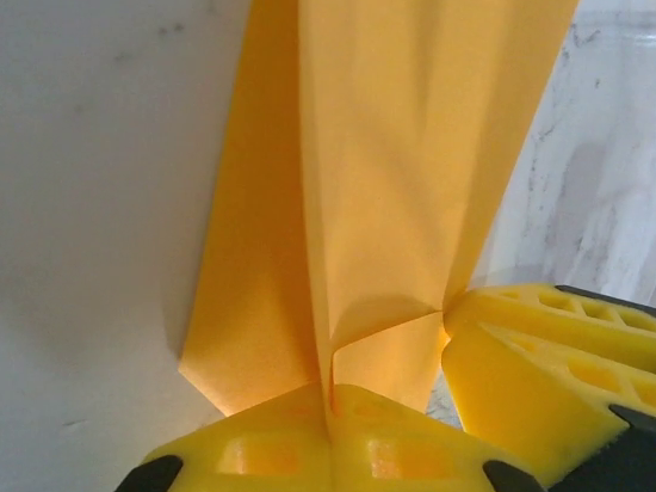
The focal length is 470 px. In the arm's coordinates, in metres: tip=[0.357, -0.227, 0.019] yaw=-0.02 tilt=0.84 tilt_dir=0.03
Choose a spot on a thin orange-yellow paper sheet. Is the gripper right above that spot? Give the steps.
Thin orange-yellow paper sheet: pixel (385, 99)
Going straight down, the gripper lands at: (303, 390)
Error right in the picture ≈ 0.023 m
Error up in the picture ≈ 0.057 m
Picture right, in the arm's axes = (cos(yaw), sin(yaw)) = (cos(-0.02), sin(-0.02)) = (1.000, -0.020)
Picture up, in the arm's axes = (-sin(yaw), cos(yaw)) = (0.020, 1.000)
Move = error right × picture right + error up × picture up = 0.023 × (1.000, -0.020) + 0.057 × (0.020, 1.000) = (0.024, 0.057) m
Target = tip + move = (0.357, -0.227) + (0.024, 0.057) = (0.381, -0.170) m
Length of the move = √(0.024² + 0.057²) = 0.062 m
Lined up (within 0.02 m)? 0.062 ≥ 0.02, so no
